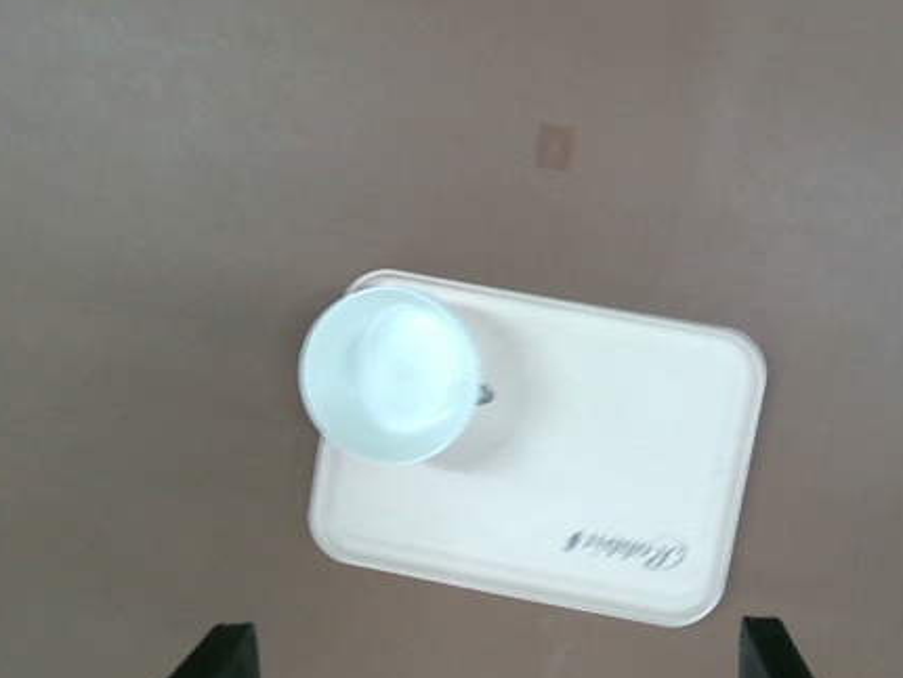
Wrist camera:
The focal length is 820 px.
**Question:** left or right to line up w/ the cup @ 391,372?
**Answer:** Left.

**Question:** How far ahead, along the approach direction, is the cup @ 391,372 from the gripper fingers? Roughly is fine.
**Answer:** 41 cm.

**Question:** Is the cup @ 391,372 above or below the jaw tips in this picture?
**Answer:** Above.

